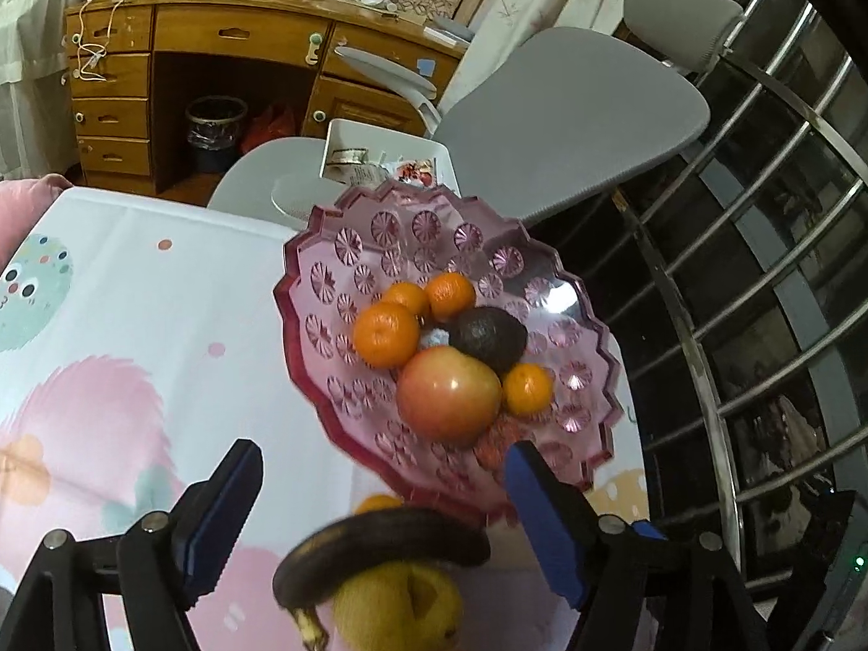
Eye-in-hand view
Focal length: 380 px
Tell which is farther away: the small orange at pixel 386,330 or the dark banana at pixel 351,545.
The small orange.
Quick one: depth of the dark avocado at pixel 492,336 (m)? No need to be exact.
0.27 m.
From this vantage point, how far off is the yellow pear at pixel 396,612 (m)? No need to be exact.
0.15 m.
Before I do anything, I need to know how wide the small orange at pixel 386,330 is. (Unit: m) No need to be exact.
0.04 m.
